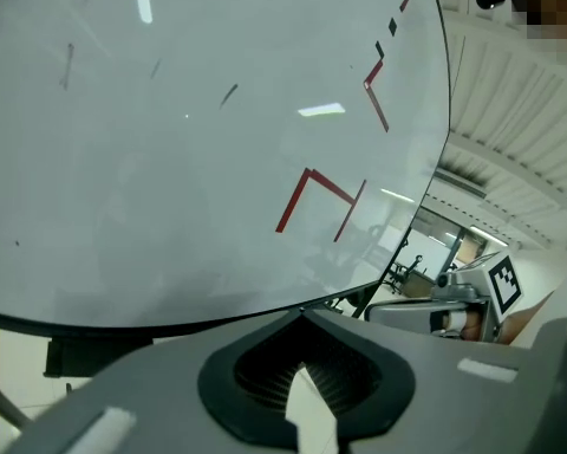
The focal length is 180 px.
| camera proximity the point at (173, 218) vs the point at (343, 177) | the point at (173, 218) |
| farthest of the point at (349, 97) and the point at (402, 290) | the point at (402, 290) |
| the point at (267, 261) depth | 22 cm |
| deeper object, the point at (453, 176) vs the point at (393, 159) | the point at (453, 176) |
| straight-line distance the point at (349, 97) to the point at (267, 261) | 23 cm |
| the point at (343, 177) ↔ the point at (173, 218) distance | 21 cm |
